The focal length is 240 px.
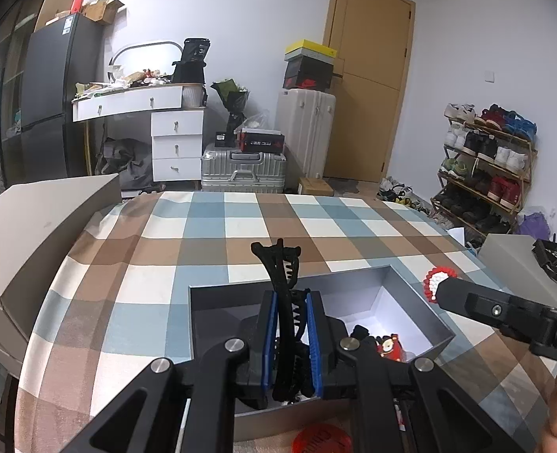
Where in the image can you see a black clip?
(555, 261)

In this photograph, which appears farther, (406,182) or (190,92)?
(406,182)

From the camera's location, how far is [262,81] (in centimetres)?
163.6

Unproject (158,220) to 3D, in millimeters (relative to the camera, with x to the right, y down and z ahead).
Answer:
(-193, -12, 357)

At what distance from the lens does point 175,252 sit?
11.62 inches

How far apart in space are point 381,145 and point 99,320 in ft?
8.07

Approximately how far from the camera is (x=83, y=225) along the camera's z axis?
0.29m

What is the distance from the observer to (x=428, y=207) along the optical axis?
5.364ft

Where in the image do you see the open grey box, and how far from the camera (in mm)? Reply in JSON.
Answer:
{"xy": [220, 309], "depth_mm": 175}

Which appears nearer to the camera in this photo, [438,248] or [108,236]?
[108,236]

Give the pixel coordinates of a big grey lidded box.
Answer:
(35, 226)

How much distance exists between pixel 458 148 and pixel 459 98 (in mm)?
578

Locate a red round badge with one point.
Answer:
(321,448)

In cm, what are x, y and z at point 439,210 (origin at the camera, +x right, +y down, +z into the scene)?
(113.3, -13.0, 144.2)

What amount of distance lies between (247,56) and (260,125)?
0.63m

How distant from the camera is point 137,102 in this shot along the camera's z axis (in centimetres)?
114.8

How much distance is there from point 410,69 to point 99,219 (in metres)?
2.60

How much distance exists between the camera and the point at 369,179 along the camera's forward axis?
229.2 cm

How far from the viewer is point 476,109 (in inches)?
43.70

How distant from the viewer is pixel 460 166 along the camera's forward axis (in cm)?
123.4

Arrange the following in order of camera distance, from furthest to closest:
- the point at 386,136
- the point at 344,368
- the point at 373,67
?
the point at 386,136 > the point at 373,67 > the point at 344,368
